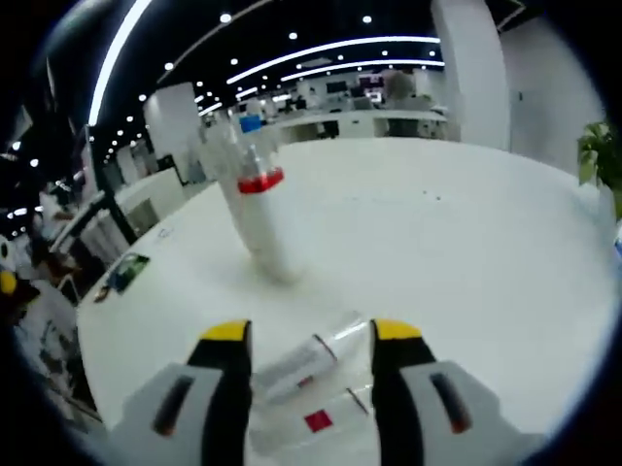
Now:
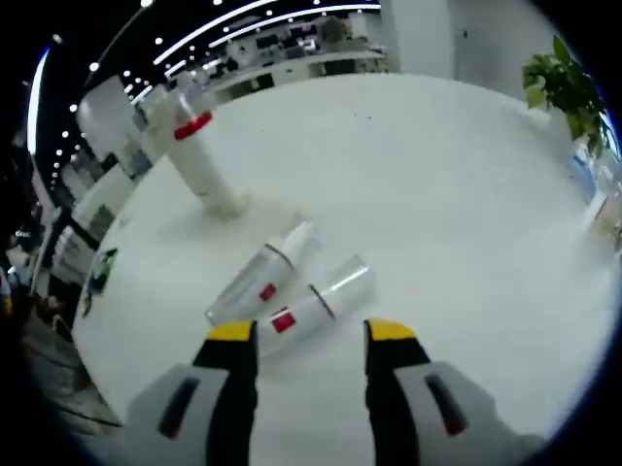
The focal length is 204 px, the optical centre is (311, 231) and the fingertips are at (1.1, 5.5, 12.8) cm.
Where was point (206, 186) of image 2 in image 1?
[261, 244]
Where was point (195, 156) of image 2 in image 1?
[257, 213]
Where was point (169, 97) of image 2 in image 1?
[239, 143]
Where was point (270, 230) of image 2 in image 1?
[320, 314]
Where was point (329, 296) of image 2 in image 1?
[365, 393]
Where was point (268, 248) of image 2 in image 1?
[315, 338]
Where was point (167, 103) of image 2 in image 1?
[236, 148]
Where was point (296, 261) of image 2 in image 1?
[340, 355]
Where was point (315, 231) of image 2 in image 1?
[365, 326]
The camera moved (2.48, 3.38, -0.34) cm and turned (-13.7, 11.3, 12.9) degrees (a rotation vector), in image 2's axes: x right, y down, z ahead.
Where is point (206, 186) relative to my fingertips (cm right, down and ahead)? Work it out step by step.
Match in image 1: (261, 244)
Lens distortion: too large to triangulate
Depth ≈ 20.1 cm
Right of the camera ≈ -11.6 cm
Down from the camera ≈ -4.9 cm
Offset = (right, down, depth) - fingertips = (-11.6, -4.9, 20.1) - (1.1, 5.5, 12.8) = (-12.7, -10.4, 7.3) cm
Between the fingers? no
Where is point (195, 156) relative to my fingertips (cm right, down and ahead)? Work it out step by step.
Match in image 1: (257, 213)
Lens distortion: too large to triangulate
Depth ≈ 17.0 cm
Right of the camera ≈ -11.6 cm
Down from the camera ≈ -7.5 cm
Offset = (right, down, depth) - fingertips = (-11.6, -7.5, 17.0) - (1.1, 5.5, 12.8) = (-12.7, -13.0, 4.2) cm
Between the fingers? no
